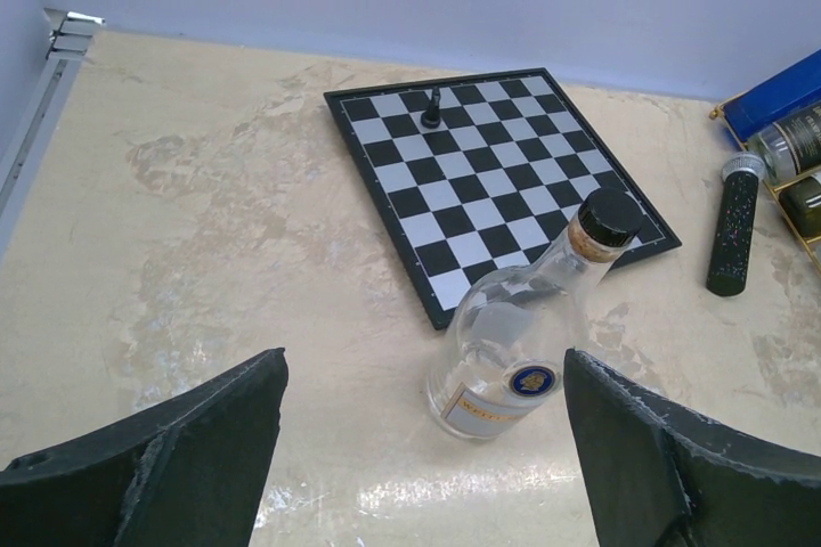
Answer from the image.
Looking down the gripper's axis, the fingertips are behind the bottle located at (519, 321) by 0.09 m.
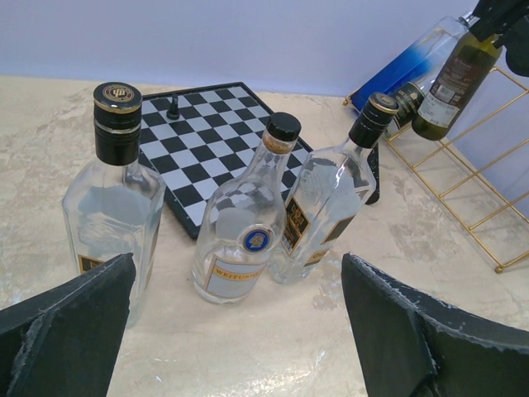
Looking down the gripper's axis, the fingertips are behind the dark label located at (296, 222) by 0.18 m.
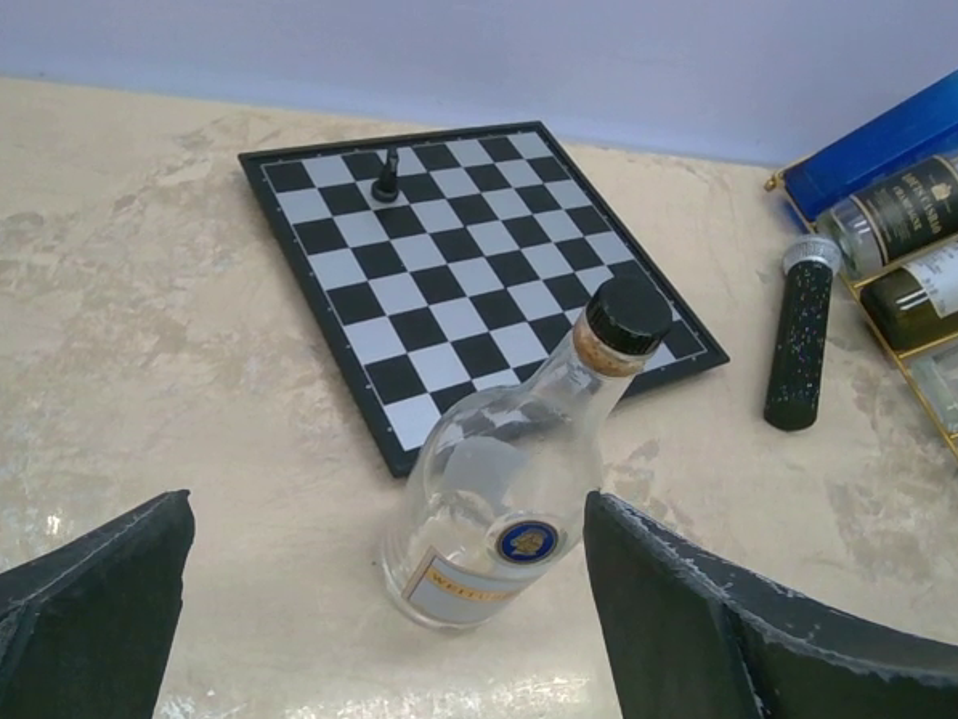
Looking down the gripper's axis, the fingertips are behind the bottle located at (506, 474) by 0.09 m.
